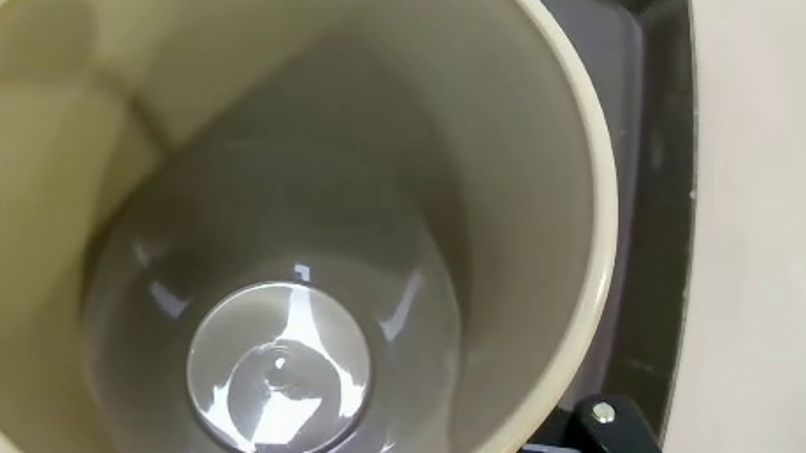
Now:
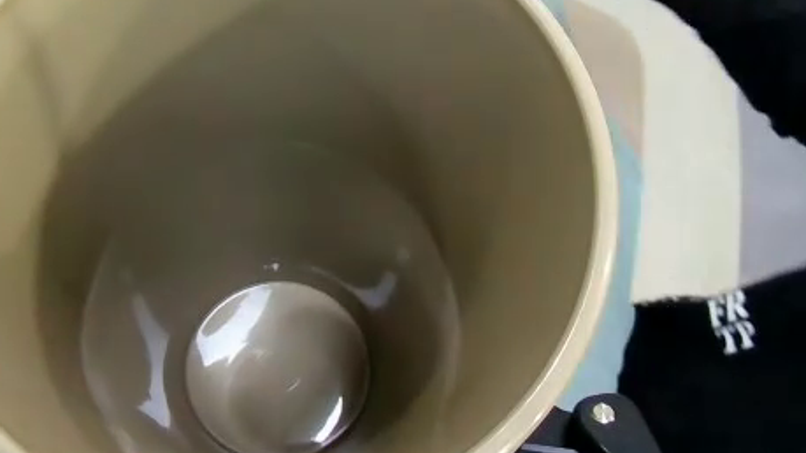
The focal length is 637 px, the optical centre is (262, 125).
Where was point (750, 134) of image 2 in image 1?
out of view
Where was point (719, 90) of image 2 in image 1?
out of view
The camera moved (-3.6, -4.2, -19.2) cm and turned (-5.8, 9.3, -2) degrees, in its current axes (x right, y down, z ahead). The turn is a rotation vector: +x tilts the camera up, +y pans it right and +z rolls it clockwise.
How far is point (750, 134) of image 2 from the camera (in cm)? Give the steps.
Match in image 1: out of view, so can't triangulate
Depth by eye ≈ 166.0 cm
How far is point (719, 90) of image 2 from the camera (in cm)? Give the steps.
Match in image 1: out of view, so can't triangulate
Depth by eye ≈ 171.3 cm
